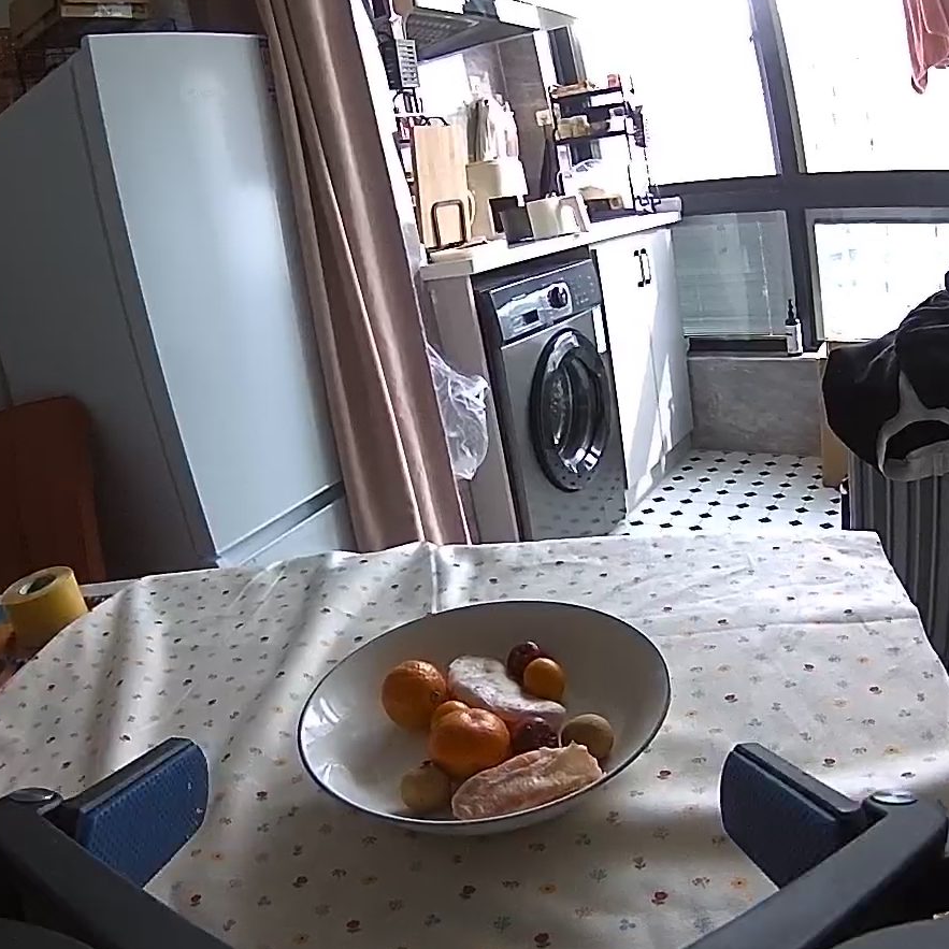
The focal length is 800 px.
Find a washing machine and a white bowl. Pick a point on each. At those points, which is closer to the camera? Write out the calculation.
Washing machine: pixel (542, 313), depth ≈ 198.4 cm
White bowl: pixel (357, 755), depth ≈ 45.1 cm
Depths: 45.1 < 198.4
Closer to the camera: white bowl
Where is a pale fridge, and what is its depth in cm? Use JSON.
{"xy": [129, 211], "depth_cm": 104.5}
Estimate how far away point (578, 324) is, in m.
2.151
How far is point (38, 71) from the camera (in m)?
1.058
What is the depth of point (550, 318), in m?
2.011
